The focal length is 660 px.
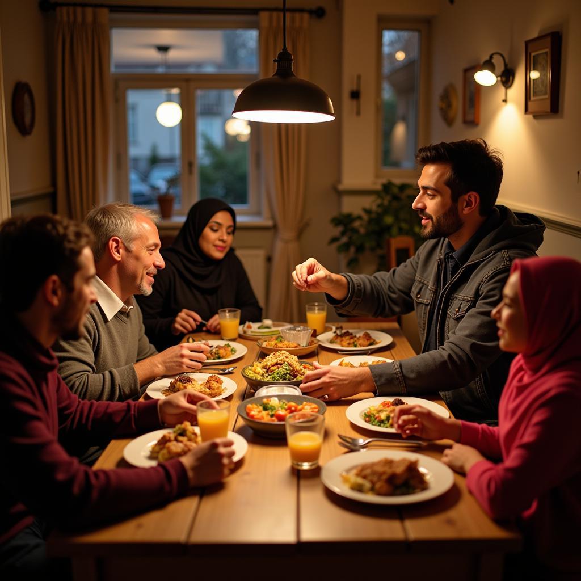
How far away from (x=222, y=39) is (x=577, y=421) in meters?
4.69

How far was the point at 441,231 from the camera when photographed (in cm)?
235

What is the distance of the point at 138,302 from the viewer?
331 centimetres

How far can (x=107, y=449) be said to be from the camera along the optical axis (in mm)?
1656

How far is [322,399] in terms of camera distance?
201 cm

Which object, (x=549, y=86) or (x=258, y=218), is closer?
(x=549, y=86)

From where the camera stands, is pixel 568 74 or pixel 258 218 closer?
pixel 568 74

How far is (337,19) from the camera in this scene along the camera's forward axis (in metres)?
5.04

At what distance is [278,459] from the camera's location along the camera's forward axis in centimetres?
159

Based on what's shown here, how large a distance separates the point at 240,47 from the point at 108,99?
1146mm

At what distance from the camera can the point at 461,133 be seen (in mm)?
4391

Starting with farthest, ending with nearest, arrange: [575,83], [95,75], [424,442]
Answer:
[95,75] → [575,83] → [424,442]

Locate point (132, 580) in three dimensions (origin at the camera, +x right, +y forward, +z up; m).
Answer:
(-0.32, 1.31, -0.58)

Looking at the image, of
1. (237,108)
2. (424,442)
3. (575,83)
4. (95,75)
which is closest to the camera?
(424,442)

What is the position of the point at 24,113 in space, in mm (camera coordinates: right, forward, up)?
(-1802, 4434, 1196)

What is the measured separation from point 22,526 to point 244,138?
4318mm

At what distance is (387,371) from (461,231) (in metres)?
0.67

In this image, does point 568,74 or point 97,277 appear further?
point 568,74

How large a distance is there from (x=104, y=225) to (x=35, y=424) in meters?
1.10

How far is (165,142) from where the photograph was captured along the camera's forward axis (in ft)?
17.9

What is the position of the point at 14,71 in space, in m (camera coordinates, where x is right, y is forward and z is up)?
(-1.83, 4.35, 1.45)

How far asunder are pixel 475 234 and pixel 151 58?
410 cm

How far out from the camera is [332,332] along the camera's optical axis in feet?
9.17
